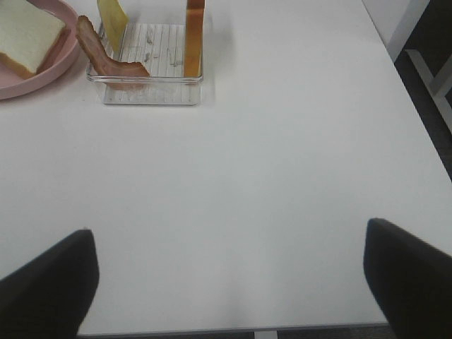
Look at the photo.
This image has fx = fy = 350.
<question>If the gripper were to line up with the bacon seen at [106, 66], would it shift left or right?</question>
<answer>Left.</answer>
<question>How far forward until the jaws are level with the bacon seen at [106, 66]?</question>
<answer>0.343 meters.</answer>
